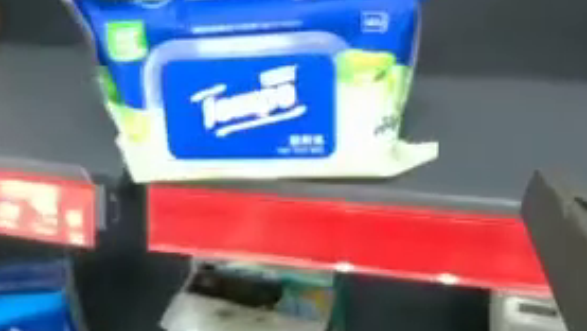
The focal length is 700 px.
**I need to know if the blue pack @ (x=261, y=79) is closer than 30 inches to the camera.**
yep

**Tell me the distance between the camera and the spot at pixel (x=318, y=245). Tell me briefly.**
15.6 inches, roughly.

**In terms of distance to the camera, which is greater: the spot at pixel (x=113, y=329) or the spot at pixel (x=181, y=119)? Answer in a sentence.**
The spot at pixel (x=113, y=329) is farther.

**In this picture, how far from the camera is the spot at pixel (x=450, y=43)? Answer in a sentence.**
Its depth is about 21.0 inches.

